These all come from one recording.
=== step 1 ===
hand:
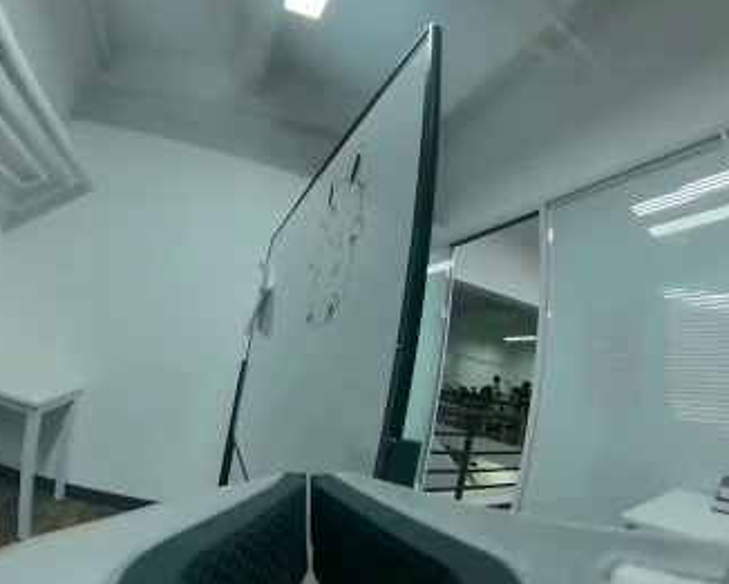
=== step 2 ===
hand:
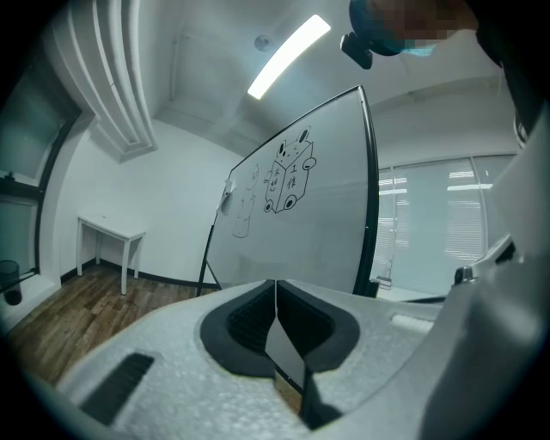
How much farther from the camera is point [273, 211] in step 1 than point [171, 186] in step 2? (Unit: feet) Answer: 2.0 feet.
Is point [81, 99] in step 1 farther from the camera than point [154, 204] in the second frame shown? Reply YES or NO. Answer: YES.
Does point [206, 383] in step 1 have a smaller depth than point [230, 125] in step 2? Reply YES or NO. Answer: YES.
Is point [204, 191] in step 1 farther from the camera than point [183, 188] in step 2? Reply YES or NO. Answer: YES.
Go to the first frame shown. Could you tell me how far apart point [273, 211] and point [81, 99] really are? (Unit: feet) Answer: 5.8 feet.
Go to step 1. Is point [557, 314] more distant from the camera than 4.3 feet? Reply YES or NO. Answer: YES.
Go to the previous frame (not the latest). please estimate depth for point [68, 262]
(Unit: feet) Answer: 5.3 feet.
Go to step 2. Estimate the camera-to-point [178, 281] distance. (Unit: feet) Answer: 5.7 feet.
